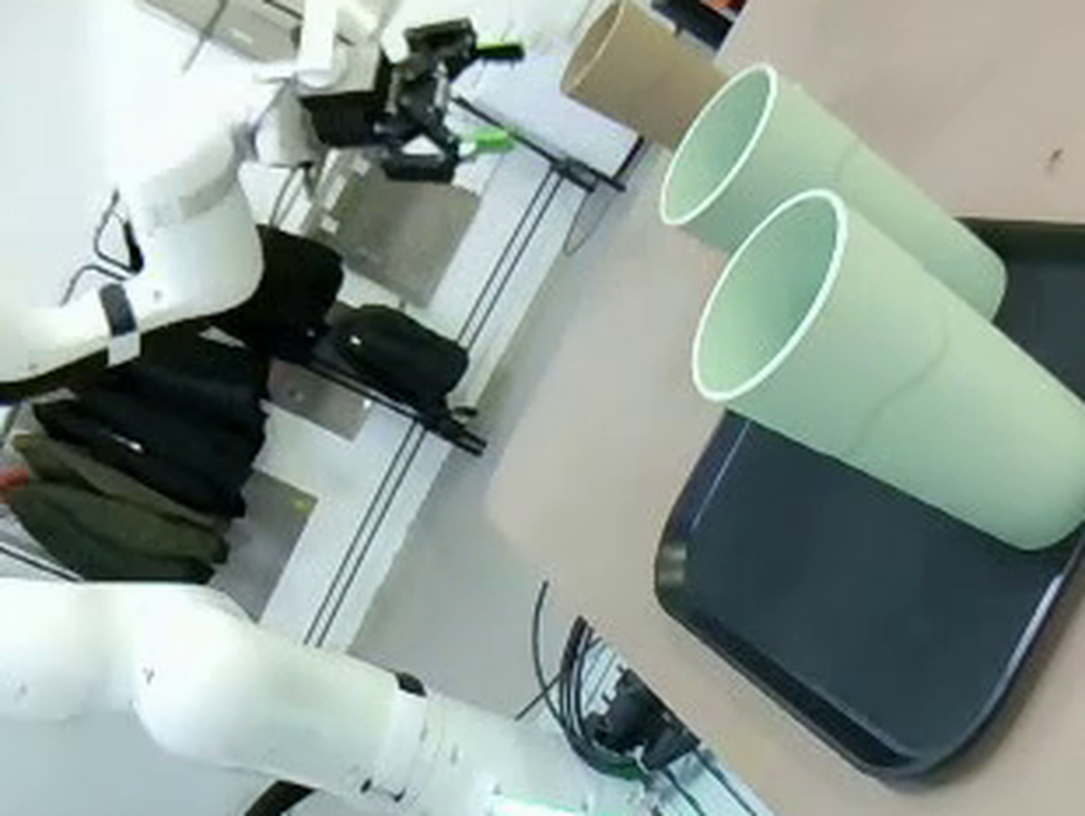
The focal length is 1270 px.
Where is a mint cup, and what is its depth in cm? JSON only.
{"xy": [827, 341], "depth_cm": 41.8}
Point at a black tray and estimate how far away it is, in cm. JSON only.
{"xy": [880, 614], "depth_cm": 58.7}
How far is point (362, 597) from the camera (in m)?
4.48
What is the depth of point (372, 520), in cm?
442.0
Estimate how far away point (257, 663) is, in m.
0.89
